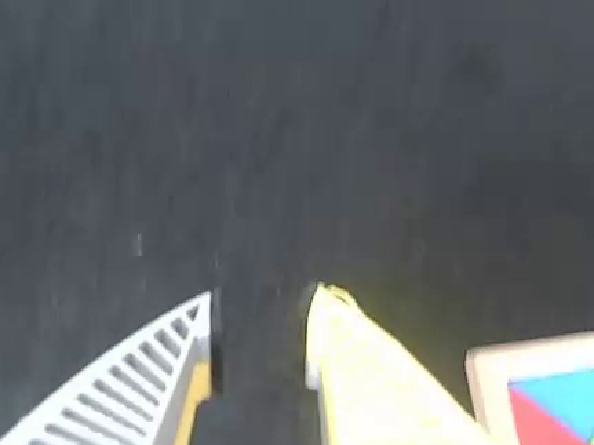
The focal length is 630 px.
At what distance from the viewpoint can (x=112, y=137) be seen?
22.3cm

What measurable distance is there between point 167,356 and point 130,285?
0.370ft

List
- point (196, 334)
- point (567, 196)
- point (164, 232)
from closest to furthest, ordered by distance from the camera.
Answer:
1. point (196, 334)
2. point (164, 232)
3. point (567, 196)

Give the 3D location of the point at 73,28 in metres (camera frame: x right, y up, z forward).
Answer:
(-0.083, 0.072, 0.227)

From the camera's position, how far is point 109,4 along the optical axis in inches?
9.07

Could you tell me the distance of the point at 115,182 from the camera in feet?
0.723

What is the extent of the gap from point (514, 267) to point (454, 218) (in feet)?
0.094

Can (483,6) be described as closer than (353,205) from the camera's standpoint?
No

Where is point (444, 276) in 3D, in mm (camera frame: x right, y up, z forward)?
(54, -20, 235)

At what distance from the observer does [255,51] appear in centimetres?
23.7

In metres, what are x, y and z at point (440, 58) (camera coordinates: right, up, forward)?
(0.056, 0.064, 0.249)

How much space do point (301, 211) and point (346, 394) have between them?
0.135 metres

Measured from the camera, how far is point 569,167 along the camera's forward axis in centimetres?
25.1

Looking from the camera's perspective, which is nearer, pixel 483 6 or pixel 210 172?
pixel 210 172

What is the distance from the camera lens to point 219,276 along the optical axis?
22.1cm

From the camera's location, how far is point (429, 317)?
0.231 m

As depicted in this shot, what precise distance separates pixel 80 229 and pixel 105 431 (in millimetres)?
137

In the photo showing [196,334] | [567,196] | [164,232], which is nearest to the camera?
[196,334]

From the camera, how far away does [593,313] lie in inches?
9.55

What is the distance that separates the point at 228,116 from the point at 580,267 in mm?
144

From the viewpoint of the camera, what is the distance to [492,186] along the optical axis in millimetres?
245

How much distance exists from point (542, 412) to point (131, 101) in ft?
0.606
